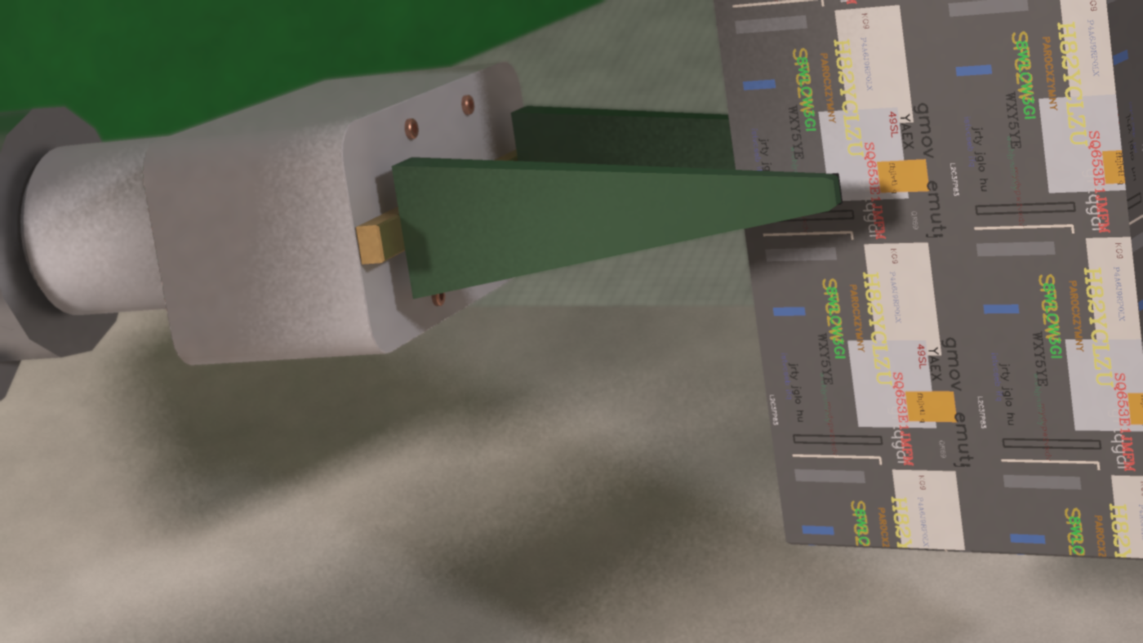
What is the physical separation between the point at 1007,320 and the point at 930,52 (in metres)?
0.061

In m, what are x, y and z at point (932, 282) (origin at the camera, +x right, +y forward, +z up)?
(0.080, 0.580, 0.009)

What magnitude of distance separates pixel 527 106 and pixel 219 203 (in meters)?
0.101

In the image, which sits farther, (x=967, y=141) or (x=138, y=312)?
(x=138, y=312)

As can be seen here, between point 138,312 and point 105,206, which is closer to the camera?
point 105,206

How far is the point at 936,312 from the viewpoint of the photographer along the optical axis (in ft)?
1.908

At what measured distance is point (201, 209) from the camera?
0.604 m

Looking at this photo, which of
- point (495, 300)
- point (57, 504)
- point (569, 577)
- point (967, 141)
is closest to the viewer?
point (967, 141)

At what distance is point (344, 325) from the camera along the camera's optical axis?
597 mm

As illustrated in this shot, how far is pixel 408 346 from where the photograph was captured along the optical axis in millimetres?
836

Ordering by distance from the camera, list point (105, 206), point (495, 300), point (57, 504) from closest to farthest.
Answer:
point (105, 206), point (57, 504), point (495, 300)

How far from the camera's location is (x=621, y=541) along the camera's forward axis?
0.725 metres

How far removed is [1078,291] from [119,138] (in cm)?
232.4

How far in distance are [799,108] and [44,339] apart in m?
0.212

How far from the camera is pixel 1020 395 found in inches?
22.65

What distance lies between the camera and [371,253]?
23.26 inches

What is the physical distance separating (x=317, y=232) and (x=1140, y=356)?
0.608ft

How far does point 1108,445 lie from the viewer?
0.567m

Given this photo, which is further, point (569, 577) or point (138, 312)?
point (138, 312)

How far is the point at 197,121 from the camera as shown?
2843 mm

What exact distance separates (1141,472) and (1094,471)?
0.011m

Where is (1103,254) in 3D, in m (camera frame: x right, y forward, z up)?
(0.113, 0.556, 0.014)

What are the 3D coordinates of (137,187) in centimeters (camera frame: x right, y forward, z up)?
(-10.8, 65.0, 3.3)
